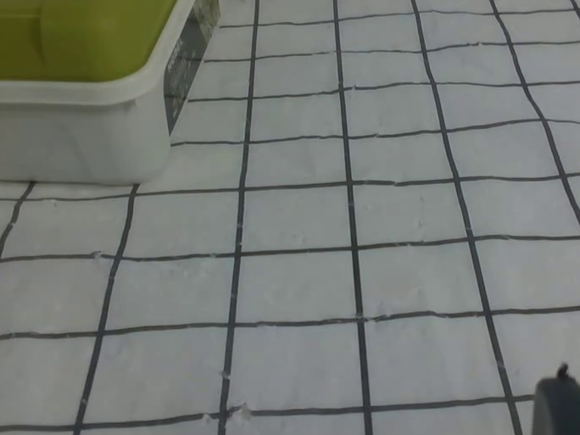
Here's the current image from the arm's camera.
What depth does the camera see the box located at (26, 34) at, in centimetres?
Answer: It's about 34.1cm away.
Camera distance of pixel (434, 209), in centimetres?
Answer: About 37.3cm.
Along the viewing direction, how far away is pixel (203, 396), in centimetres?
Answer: The camera is 30.7cm from pixel (203, 396).
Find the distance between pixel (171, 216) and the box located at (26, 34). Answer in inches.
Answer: Around 4.2in.
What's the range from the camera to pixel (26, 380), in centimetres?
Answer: Estimated at 32.3cm.
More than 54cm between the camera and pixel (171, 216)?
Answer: no
